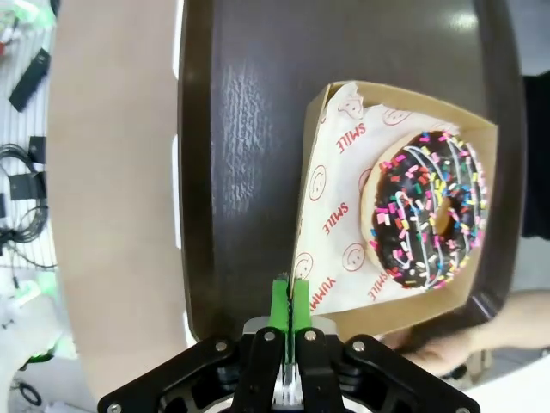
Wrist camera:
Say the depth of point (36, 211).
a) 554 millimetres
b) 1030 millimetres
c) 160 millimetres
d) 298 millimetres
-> a) 554 millimetres
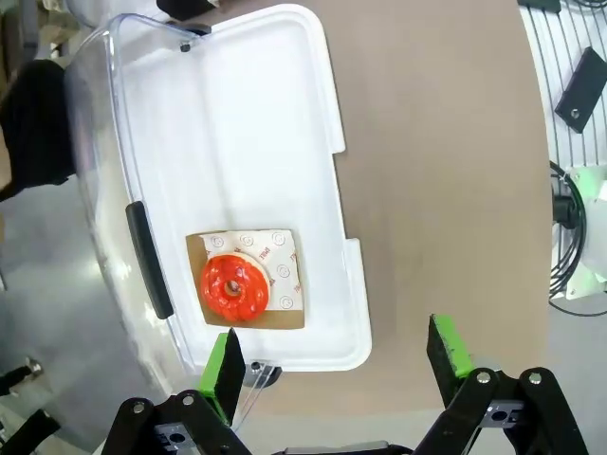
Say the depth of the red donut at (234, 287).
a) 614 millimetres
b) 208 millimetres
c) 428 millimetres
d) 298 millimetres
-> c) 428 millimetres
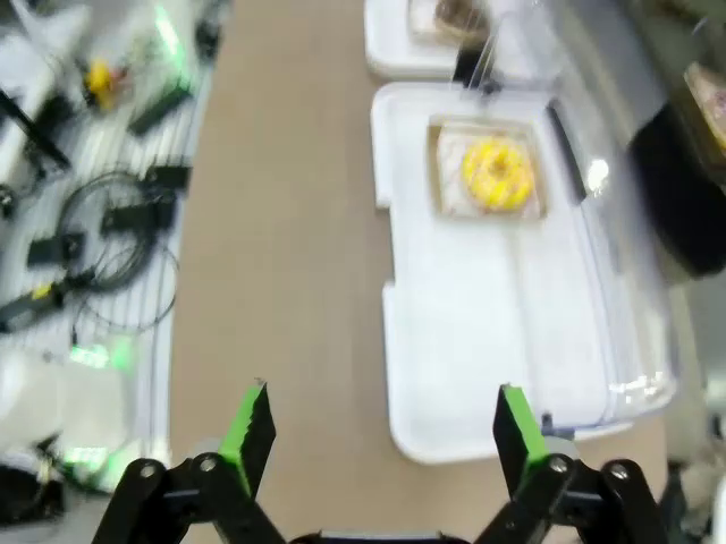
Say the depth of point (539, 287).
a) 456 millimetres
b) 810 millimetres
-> a) 456 millimetres
